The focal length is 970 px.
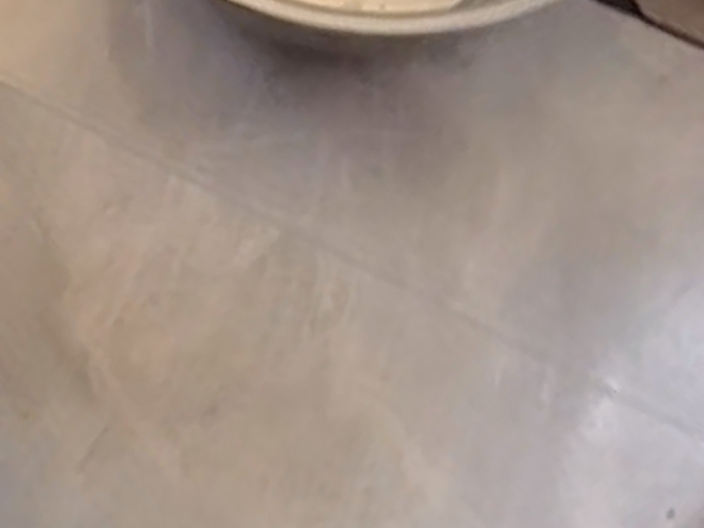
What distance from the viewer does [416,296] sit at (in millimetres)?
605

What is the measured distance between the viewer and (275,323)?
23.18 inches

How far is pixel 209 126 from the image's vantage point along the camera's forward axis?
24.86 inches

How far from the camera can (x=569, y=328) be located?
0.60 meters

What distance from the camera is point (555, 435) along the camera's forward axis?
0.58 metres

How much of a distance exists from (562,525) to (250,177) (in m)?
0.27

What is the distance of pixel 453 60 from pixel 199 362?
268 mm

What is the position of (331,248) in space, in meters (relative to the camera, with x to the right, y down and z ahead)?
(-0.014, -0.010, 0.607)

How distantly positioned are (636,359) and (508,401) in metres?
0.08

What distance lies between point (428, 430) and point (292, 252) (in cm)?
13.3

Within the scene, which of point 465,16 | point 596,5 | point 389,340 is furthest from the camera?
point 596,5

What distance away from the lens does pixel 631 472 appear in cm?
57.8

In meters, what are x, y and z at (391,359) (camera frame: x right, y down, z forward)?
(0.022, 0.055, 0.589)

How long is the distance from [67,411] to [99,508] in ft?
0.19

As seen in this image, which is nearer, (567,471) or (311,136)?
(567,471)

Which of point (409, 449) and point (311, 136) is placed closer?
point (409, 449)

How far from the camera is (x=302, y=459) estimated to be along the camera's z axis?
56.5cm

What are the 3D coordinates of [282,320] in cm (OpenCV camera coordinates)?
(-4.3, 3.3, 59.0)

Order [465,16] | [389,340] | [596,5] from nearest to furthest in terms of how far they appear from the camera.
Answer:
[465,16]
[389,340]
[596,5]

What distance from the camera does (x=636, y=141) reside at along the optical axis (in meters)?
0.66

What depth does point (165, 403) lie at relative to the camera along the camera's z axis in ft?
1.85

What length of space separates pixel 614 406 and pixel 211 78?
0.32 metres

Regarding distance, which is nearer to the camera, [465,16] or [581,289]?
[465,16]
